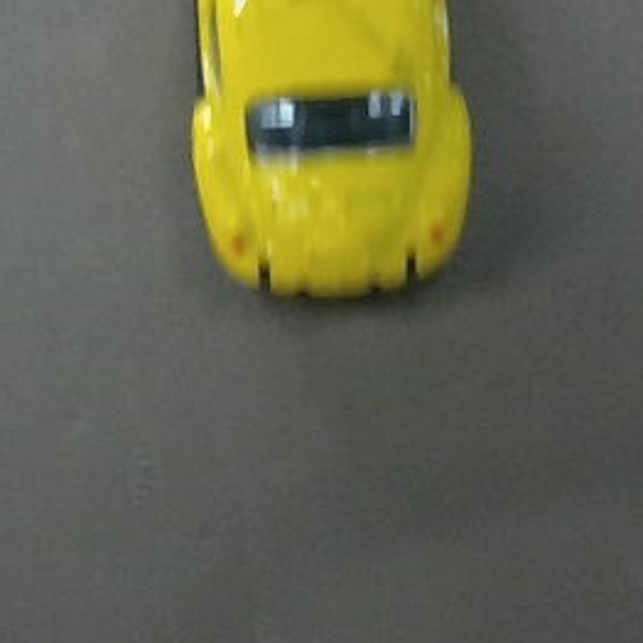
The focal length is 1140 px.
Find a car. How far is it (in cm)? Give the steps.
Position in the image: (330, 123)
Opposite edges: (200, 39), (447, 24)
Size in pixels = √((447 − 200)² + (39 − 24)²) = 247 px
Real size ≈ 4.2 cm
Distance = focal length × real size / size in pixels = 1140 × 4.2 / 247 = 19.4 cm
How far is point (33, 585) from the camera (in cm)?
18.5
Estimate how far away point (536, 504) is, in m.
0.185
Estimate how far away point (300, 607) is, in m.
0.181
